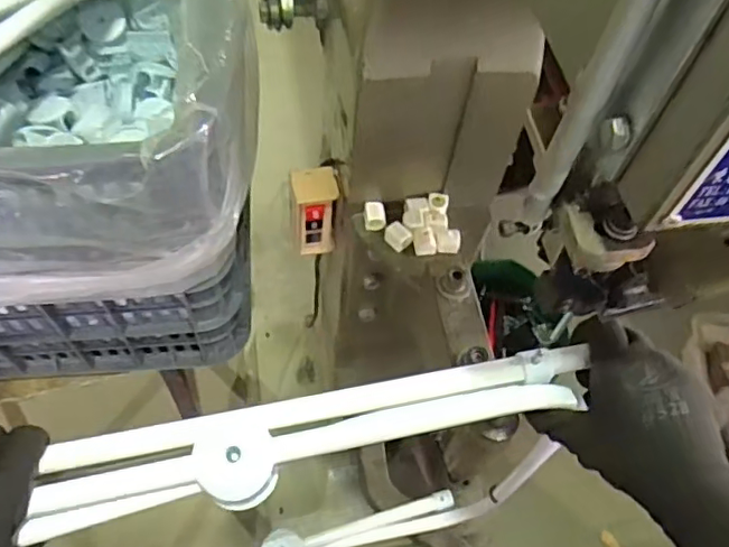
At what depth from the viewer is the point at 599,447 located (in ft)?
1.287

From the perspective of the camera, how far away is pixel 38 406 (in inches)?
58.87

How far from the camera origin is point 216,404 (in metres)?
1.495

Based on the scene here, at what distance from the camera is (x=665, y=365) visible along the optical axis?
0.384 meters

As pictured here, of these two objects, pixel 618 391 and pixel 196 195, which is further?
pixel 196 195

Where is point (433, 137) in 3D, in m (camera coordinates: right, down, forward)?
(0.066, -0.129, 0.603)

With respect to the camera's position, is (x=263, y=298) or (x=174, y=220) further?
(x=263, y=298)

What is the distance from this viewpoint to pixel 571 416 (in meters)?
0.408

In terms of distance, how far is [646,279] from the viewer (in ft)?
1.042

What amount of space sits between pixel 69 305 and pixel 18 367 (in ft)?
0.510

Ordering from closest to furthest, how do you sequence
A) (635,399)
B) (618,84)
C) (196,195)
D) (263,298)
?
(618,84) < (635,399) < (196,195) < (263,298)

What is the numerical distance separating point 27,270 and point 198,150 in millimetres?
203

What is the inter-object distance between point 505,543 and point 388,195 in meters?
1.083

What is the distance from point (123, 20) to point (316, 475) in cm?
95.0

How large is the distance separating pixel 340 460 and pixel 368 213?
81.2 centimetres

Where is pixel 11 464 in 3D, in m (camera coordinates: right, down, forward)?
(-0.196, 0.106, 0.353)

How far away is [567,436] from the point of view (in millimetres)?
408

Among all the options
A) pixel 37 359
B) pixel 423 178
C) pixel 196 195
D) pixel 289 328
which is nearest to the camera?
pixel 196 195

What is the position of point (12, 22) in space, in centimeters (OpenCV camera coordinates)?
(-29.3, -20.9, 53.0)

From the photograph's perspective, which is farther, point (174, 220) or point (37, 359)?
point (37, 359)

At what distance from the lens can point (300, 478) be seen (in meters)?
1.319

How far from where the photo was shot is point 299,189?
0.700 meters

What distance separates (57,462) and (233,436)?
4.07 inches
